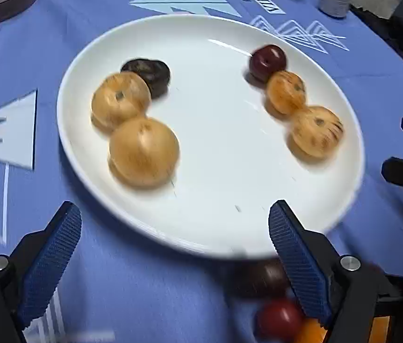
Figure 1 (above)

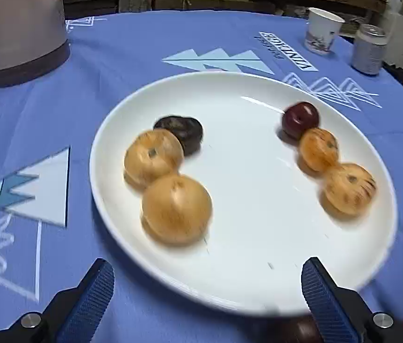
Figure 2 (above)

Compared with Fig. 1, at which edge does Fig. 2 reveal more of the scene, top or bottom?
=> top
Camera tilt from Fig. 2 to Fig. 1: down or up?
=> down
